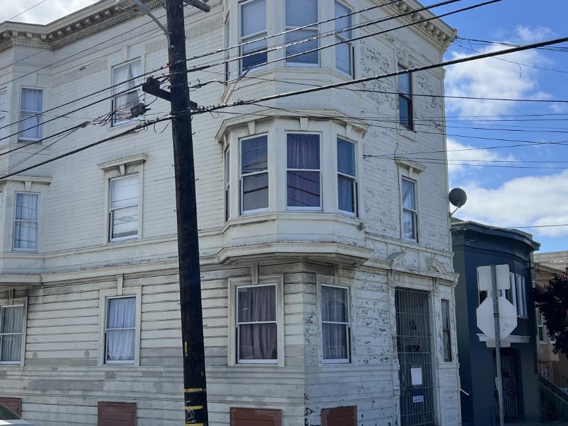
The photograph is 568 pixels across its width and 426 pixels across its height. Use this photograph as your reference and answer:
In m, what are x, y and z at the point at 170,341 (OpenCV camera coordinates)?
(-2.80, 3.18, 18.35)

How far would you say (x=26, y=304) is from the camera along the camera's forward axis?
2193 centimetres

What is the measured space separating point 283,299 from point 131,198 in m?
6.11

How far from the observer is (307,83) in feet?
54.1

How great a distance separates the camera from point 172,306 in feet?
60.6

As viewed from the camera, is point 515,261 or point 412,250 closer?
point 412,250

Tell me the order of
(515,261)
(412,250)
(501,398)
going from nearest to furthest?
(501,398)
(412,250)
(515,261)

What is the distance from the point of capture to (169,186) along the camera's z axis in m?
19.0

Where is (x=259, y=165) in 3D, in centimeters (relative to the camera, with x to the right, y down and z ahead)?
(-54, -106, 1664)

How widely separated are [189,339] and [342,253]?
4544mm

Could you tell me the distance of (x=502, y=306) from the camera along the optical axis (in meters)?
13.0

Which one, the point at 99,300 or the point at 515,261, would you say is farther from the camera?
the point at 515,261

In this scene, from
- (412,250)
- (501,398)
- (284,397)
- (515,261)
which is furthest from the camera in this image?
(515,261)

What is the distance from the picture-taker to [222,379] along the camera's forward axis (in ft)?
55.1

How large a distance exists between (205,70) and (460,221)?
9592 mm

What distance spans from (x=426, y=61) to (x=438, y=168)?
327 centimetres

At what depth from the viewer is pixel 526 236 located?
2678 cm

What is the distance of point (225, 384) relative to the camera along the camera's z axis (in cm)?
1673

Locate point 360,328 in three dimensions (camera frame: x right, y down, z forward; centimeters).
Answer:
(179, 269, 1734)

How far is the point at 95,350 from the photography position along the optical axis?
783 inches

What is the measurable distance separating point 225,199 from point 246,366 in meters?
3.93

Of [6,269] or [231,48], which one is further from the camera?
[6,269]

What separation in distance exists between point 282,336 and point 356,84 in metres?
6.44
